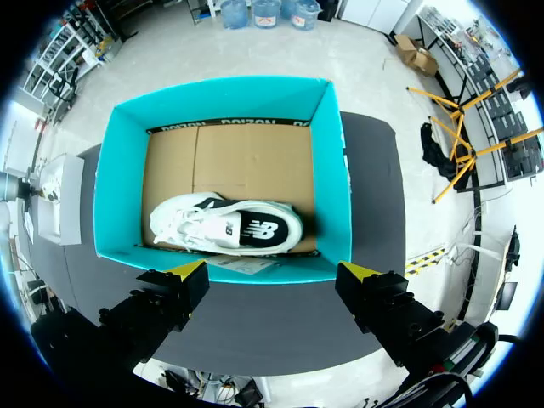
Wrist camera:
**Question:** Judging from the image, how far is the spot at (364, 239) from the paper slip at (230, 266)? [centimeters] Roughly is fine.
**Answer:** 29 centimeters

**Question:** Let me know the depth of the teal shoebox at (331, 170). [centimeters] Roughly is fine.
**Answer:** 26 centimeters

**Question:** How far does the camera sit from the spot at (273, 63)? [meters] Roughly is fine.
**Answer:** 1.24 meters

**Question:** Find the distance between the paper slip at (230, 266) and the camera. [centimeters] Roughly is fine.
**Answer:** 24 centimeters

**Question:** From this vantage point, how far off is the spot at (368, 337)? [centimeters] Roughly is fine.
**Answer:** 34 centimeters

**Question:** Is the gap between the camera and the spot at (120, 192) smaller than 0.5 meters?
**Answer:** yes

